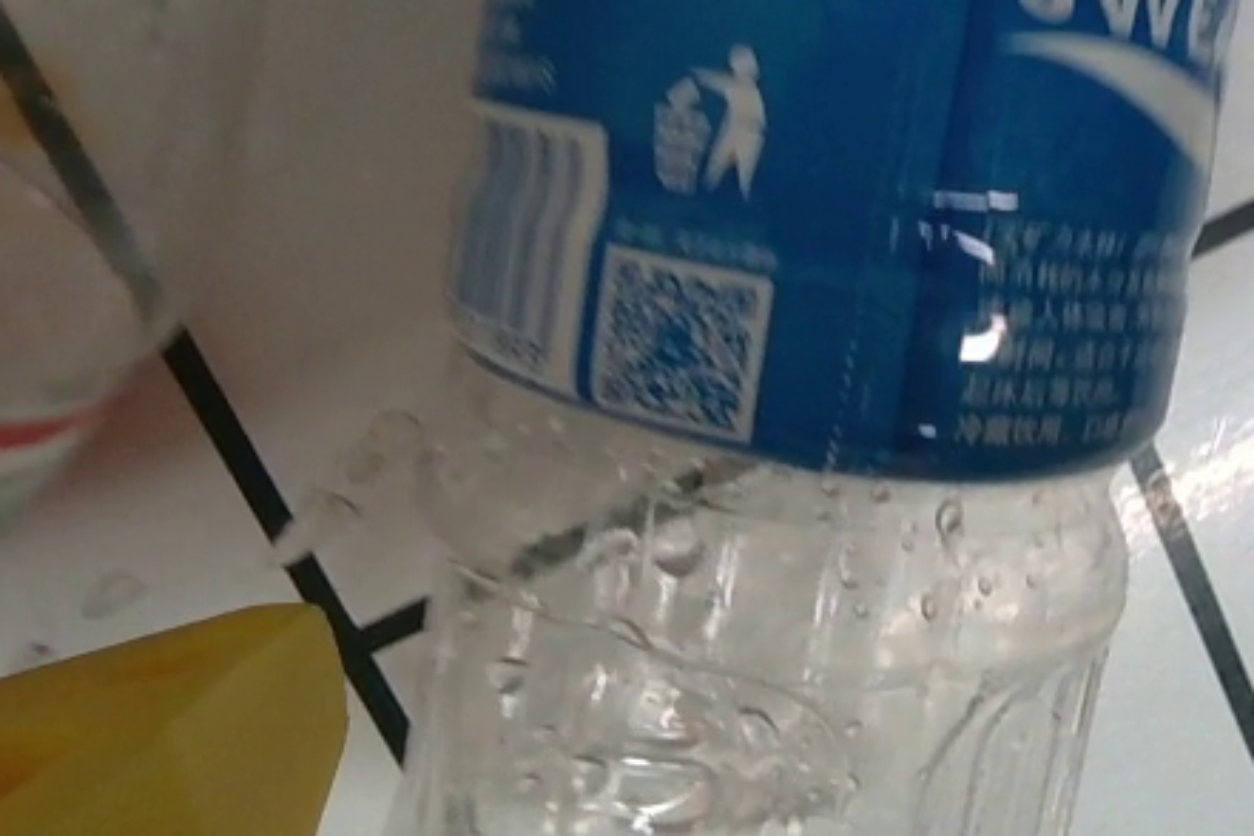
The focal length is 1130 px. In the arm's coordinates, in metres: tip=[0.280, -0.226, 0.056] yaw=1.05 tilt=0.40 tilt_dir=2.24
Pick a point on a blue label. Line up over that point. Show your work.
Blue label: pixel (828, 135)
Going straight down, the gripper lands at: (749, 495)
Gap right in the image: about -0.003 m
Gap up in the image: about 0.043 m
Image right, in the arm's axes = (cos(yaw), sin(yaw)) = (cos(1.05), sin(1.05)) = (0.498, 0.867)
Image up, in the arm's axes = (-sin(yaw), cos(yaw)) = (-0.867, 0.498)
Move = gap right * image right + gap up * image up = -0.003 * (0.498, 0.867) + 0.043 * (-0.867, 0.498) = (-0.039, 0.019) m
Goal = tip + move = (0.280, -0.226) + (-0.039, 0.019) = (0.241, -0.207) m
Distance to move = sqrt((-0.039)^2 + 0.019^2) = 0.043 m
Lined up before the move (within 0.02 m)? 0.043 >= 0.02, so no
